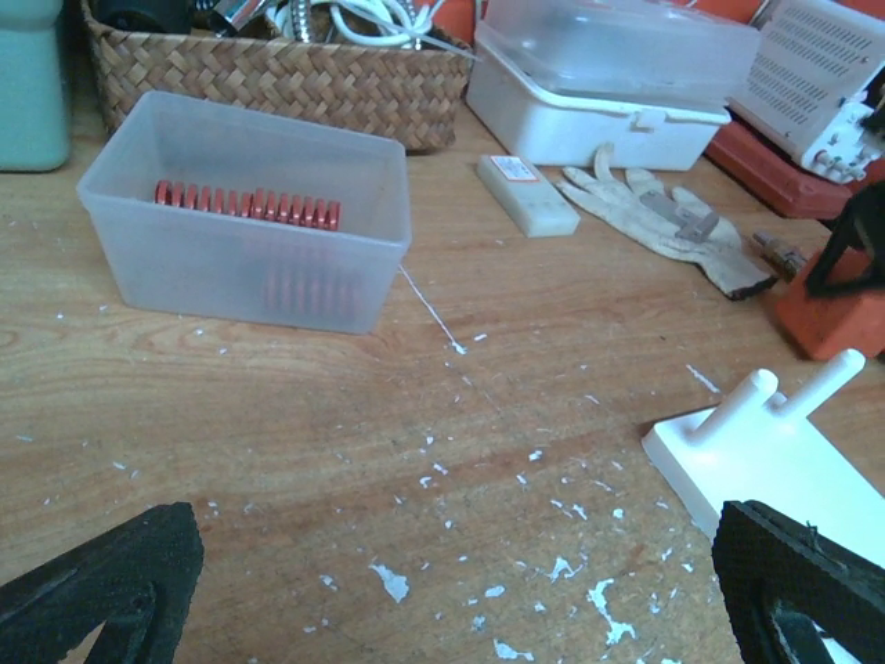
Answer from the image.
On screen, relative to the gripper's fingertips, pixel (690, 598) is lower.
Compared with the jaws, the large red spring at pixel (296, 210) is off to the left.
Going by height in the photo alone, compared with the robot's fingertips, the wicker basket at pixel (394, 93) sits higher.
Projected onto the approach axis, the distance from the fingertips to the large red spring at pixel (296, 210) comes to 25 cm.
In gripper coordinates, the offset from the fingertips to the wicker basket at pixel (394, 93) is 5 cm left, 6 cm up and 38 cm forward.
